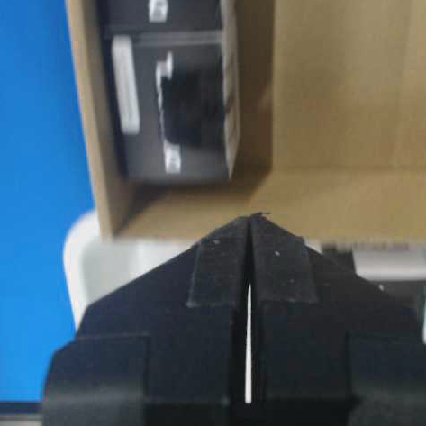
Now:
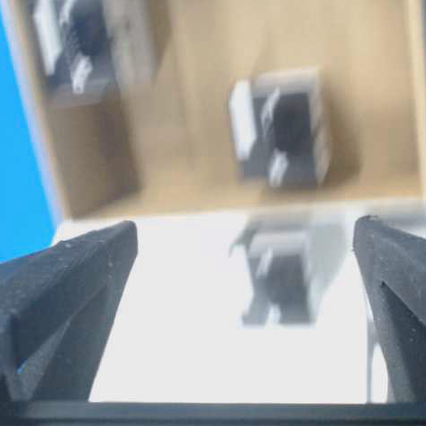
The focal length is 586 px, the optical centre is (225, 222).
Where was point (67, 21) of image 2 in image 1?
out of view
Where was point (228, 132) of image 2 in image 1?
[317, 109]
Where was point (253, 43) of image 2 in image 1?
out of view
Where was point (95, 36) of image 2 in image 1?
out of view
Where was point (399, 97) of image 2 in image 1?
out of view
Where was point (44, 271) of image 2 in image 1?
on the gripper
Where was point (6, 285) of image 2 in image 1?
on the gripper
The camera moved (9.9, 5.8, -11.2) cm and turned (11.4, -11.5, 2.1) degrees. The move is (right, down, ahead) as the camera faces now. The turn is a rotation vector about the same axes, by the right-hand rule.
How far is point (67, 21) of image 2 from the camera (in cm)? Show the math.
Match in image 1: out of view, so can't triangulate
Depth by eye: about 33.8 cm
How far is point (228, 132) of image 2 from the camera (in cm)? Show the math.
Match in image 1: (317, 109)
Lens distortion: small
Corrected for the turn = (317, 109) rotated by (-11.4, 11.5, -2.1) degrees = (438, 219)
Parallax in x = 438 - 228 = 210 px
Pixels from centre = 438 - 225 = 213 px
Depth = (focal length * move right - pixels from centre * move ahead) / parallax = (586 * 9.9 - 213 * (-11.2)) / 210 = (5801.4 - (-2385.6)) / 210 = 8187 / 210 = 39.0 cm
